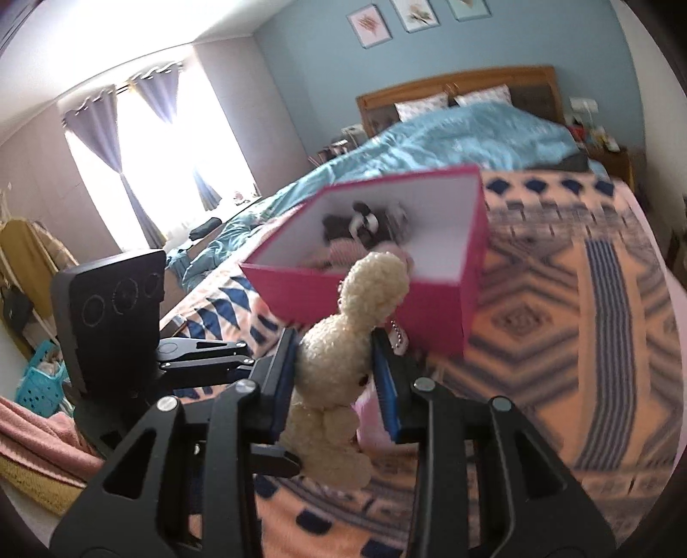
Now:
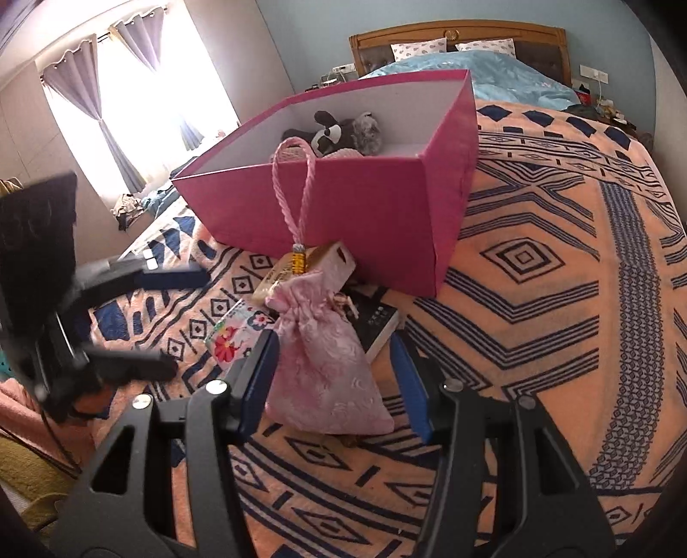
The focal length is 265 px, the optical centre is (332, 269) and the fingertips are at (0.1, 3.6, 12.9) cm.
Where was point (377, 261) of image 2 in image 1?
[421, 334]
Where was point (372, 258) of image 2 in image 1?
[417, 333]
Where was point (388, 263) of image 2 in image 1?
[428, 335]
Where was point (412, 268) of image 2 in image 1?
[445, 339]
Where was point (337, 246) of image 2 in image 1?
[396, 333]
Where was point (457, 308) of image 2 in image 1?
[477, 363]
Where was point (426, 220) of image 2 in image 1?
[458, 313]
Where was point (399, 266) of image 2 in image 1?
[436, 337]
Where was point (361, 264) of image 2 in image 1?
[410, 338]
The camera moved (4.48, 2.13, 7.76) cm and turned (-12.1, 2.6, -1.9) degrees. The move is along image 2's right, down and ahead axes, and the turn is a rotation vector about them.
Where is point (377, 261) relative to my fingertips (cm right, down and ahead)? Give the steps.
In image 1: (421, 334)
Lens distortion: too large to triangulate
Depth ≈ 17.1 cm
Right of the camera = (x − centre x) × depth / focal length = (377 − 332) × 17.1 / 265 = 2.9 cm
Down from the camera = (y − centre y) × depth / focal length = (261 − 269) × 17.1 / 265 = -0.5 cm
Offset = (right, down, depth) − fingertips = (2.9, -0.5, 17.1) − (0.1, 3.6, 12.9) = (2.8, -4.1, 4.2) cm
Between the fingers? no
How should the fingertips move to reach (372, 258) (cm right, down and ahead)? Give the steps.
In image 1: (417, 333)
Lens distortion: too large to triangulate
Depth ≈ 17.1 cm
Right of the camera = (x − centre x) × depth / focal length = (372 − 332) × 17.1 / 265 = 2.6 cm
Down from the camera = (y − centre y) × depth / focal length = (258 − 269) × 17.1 / 265 = -0.7 cm
Offset = (right, down, depth) − fingertips = (2.6, -0.7, 17.1) − (0.1, 3.6, 12.9) = (2.5, -4.3, 4.2) cm
Between the fingers? no
